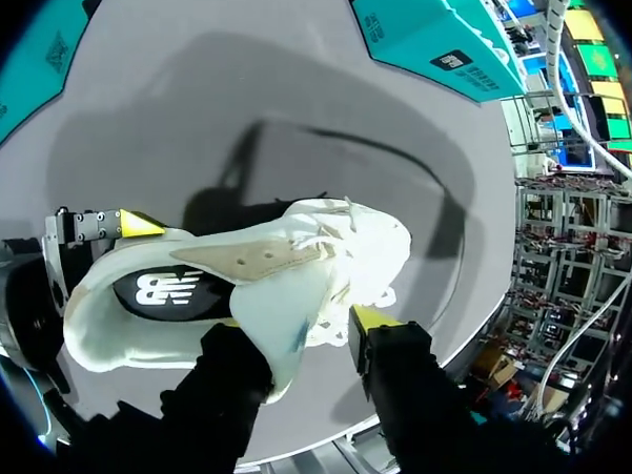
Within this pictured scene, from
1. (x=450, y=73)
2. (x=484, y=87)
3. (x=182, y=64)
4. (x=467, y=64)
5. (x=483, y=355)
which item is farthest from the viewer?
(x=483, y=355)

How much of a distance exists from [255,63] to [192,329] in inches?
9.84

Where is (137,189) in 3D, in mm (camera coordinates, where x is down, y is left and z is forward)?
(-40, 158, 147)

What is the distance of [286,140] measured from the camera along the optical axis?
198 millimetres

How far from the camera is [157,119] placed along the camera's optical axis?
0.469 feet

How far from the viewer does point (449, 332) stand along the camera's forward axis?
39.0 centimetres

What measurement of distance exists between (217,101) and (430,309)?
0.419 meters

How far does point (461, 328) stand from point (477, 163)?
377 mm

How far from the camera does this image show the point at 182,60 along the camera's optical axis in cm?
13.8

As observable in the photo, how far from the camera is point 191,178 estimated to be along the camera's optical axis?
0.168 m

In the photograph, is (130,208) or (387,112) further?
(387,112)

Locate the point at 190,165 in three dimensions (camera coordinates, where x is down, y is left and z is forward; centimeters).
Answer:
(-6.1, 11.0, 16.6)

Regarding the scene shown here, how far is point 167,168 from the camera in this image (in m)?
0.157

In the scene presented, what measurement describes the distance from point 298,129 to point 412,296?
27.6cm

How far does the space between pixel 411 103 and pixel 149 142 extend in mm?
329

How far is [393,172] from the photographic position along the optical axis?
257mm

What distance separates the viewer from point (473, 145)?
34.7cm

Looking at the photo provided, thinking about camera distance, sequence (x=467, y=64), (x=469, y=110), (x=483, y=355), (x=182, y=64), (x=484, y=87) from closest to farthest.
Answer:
(x=182, y=64), (x=467, y=64), (x=484, y=87), (x=469, y=110), (x=483, y=355)

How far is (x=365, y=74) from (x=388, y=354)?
0.964 ft

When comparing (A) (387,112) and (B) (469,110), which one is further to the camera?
(B) (469,110)

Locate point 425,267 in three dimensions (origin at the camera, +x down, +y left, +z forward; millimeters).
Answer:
(48, -166, 308)

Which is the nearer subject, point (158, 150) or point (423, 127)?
point (158, 150)

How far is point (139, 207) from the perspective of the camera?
15.0 cm
